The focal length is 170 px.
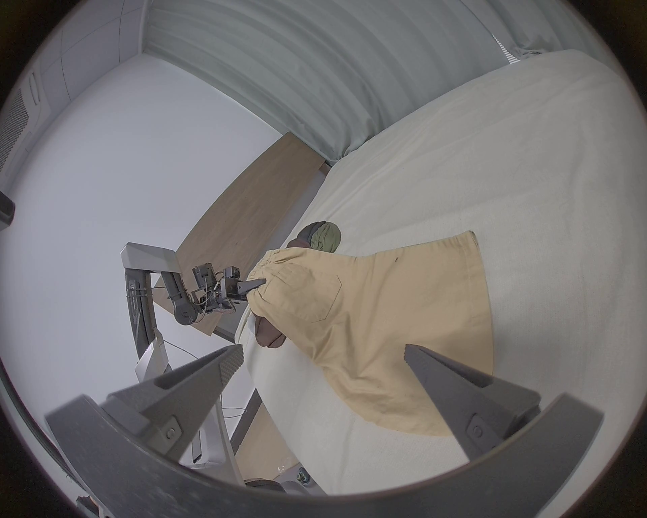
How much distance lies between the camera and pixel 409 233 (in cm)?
31.6

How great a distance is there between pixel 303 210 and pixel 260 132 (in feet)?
2.416

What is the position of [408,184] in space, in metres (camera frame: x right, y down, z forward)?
(0.224, -0.197, 0.407)

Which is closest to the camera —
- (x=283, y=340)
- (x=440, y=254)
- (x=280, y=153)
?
(x=440, y=254)

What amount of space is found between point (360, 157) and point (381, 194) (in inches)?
23.21

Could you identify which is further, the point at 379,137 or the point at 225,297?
the point at 379,137

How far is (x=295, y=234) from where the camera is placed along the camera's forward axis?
92.2cm

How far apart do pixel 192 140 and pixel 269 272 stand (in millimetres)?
1233

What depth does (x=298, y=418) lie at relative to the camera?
0.249 m

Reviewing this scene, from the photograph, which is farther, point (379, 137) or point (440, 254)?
point (379, 137)

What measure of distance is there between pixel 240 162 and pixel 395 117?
3.475ft

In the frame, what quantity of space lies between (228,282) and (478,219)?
492mm

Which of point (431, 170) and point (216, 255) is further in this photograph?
point (216, 255)

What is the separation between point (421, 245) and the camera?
0.885 ft

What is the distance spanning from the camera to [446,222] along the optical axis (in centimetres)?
25.7

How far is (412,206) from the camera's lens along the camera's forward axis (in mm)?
352

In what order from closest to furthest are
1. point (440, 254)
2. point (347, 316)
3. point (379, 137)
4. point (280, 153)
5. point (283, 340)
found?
point (440, 254) < point (347, 316) < point (283, 340) < point (379, 137) < point (280, 153)

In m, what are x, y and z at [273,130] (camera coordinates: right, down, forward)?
(-0.403, -1.052, 1.196)

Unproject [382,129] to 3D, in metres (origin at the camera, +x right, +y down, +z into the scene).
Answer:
(0.401, -0.875, 0.969)

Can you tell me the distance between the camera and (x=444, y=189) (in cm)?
29.5

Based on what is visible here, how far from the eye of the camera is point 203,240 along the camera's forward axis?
84.5 centimetres

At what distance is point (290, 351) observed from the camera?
392 mm

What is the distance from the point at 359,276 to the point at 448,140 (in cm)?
46.5
